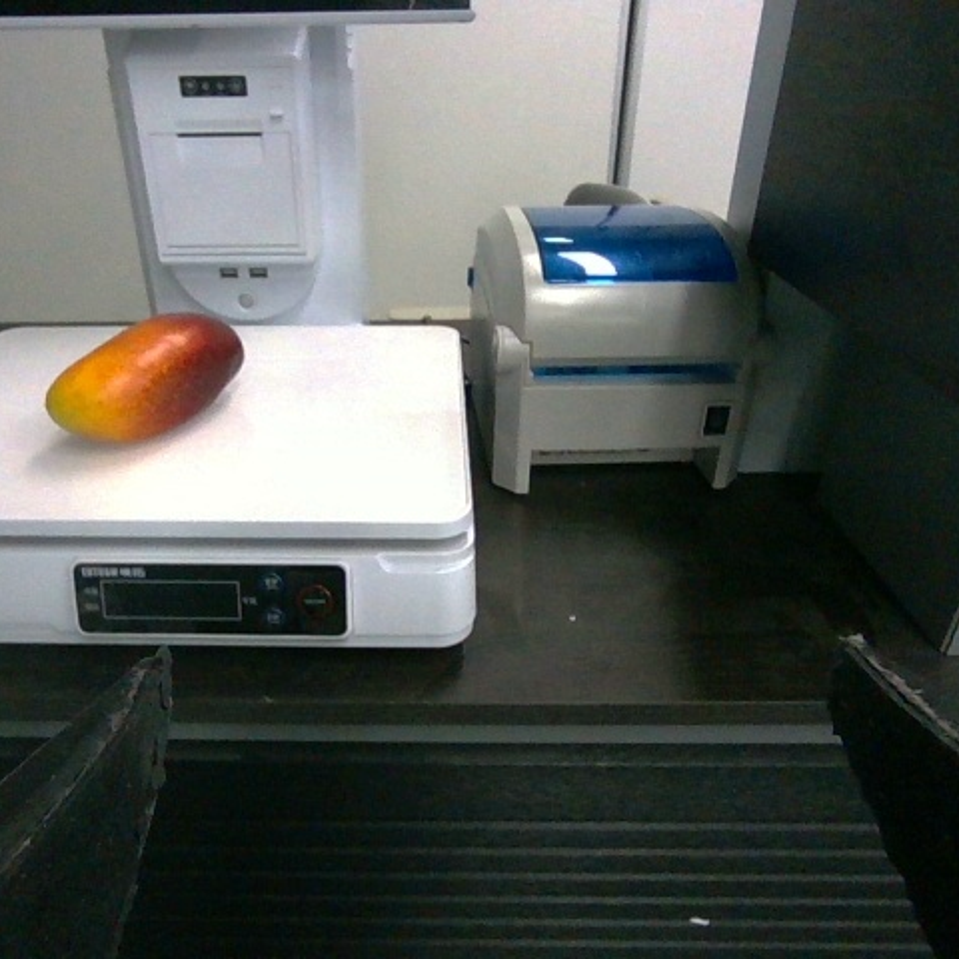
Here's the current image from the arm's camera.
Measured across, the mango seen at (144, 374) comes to 2.3 inches.
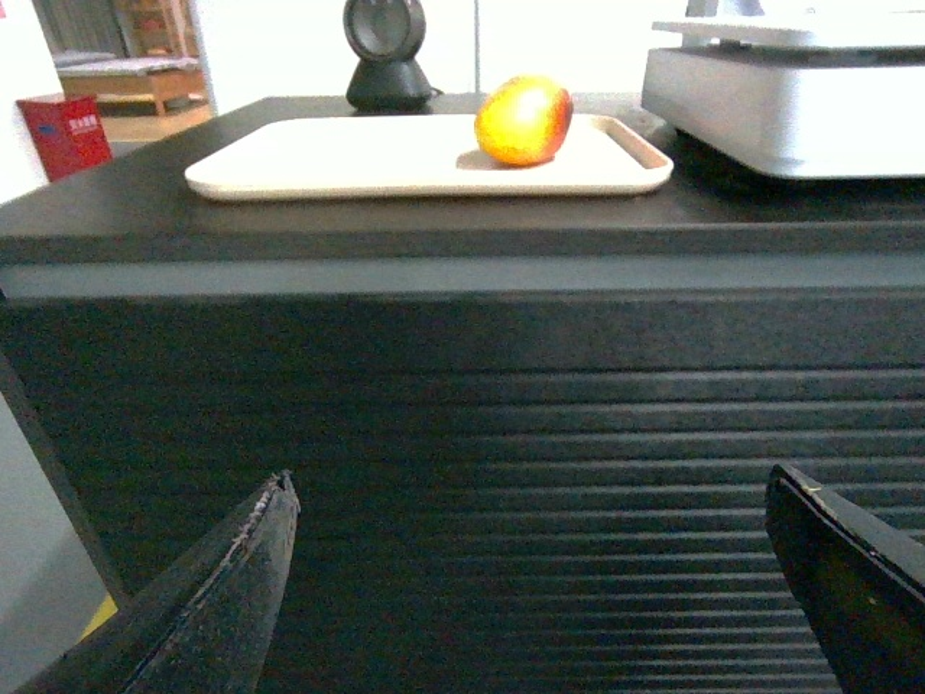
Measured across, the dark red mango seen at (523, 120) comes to 2.4 inches.
